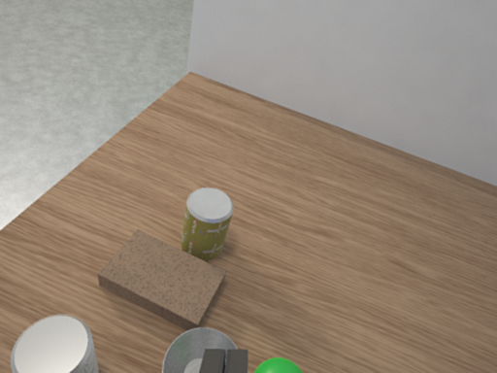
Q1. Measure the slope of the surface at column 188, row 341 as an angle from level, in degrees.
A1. ~49°

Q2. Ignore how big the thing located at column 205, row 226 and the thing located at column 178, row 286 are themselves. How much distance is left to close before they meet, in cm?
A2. ~1.2 cm

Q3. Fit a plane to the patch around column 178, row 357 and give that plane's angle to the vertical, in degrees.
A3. ~42°

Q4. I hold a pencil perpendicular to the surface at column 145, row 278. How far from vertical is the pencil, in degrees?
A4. ~0°

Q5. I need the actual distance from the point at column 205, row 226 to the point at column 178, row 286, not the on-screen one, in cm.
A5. ~9.5 cm

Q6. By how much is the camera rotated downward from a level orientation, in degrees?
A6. ~42°

